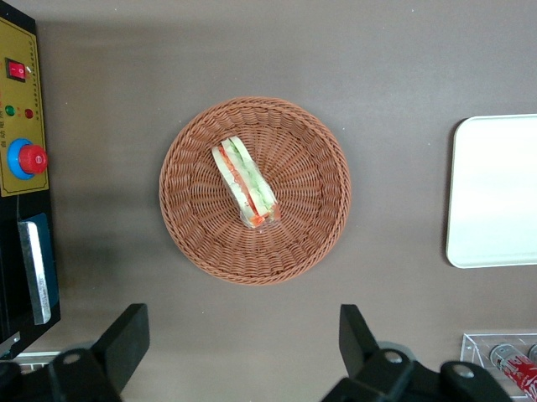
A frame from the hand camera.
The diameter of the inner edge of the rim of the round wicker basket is 27 cm.
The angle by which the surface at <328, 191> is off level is 58°.
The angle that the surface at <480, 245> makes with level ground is 0°.
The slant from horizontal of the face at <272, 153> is 5°.
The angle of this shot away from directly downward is 11°.
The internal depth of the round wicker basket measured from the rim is 4 cm.
